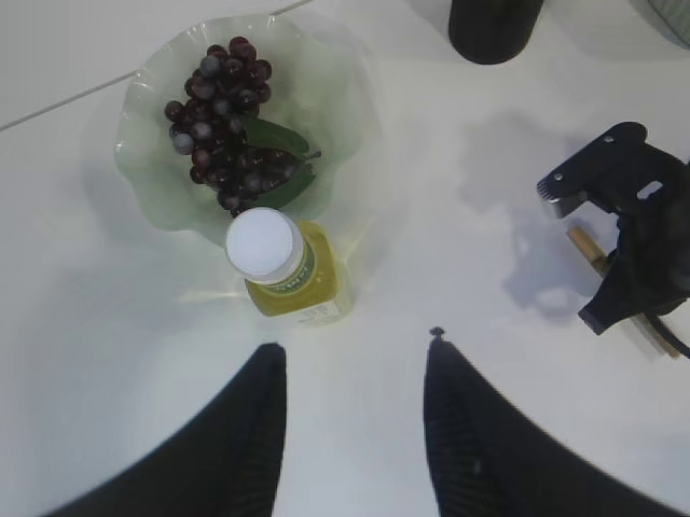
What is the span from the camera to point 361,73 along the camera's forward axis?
1.738 feet

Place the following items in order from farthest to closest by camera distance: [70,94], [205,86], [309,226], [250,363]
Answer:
[70,94]
[205,86]
[309,226]
[250,363]

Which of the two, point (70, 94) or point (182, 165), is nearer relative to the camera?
point (182, 165)

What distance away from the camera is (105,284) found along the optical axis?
0.50 m

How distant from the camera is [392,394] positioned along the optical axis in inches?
17.85

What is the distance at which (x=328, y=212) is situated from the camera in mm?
499

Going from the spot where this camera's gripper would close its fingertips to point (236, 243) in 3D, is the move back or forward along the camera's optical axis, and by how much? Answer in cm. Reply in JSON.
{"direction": "forward", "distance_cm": 16.5}

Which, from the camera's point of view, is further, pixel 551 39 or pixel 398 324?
pixel 551 39

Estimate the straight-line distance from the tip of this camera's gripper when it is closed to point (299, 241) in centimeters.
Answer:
17.4

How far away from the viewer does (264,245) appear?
0.28 metres

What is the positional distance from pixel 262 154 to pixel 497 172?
0.22 metres

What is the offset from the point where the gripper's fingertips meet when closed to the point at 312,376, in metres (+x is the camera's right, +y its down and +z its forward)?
(-0.031, 0.087, 0.344)

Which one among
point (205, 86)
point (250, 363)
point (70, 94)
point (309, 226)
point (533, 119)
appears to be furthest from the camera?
point (70, 94)

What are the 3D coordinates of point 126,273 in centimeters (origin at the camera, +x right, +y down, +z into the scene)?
(-20.6, 3.1, 50.3)

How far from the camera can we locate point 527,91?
50.9 cm

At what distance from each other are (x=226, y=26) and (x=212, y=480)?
49.2 centimetres

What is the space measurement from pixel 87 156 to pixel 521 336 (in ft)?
1.47

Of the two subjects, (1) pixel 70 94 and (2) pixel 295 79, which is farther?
(1) pixel 70 94

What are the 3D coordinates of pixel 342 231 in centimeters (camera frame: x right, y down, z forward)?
(-0.3, -0.9, 49.3)

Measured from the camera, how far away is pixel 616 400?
1.430 ft

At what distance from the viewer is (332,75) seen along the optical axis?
488 millimetres

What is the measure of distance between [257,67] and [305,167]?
98 millimetres

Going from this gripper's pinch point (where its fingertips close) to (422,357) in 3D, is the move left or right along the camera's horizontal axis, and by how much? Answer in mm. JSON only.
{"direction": "right", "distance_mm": 64}

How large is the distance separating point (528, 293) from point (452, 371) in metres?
0.39

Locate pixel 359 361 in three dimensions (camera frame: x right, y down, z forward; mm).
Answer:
(12, 105, 463)

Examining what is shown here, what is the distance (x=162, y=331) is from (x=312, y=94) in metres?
0.26

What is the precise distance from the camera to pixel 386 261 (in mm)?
482
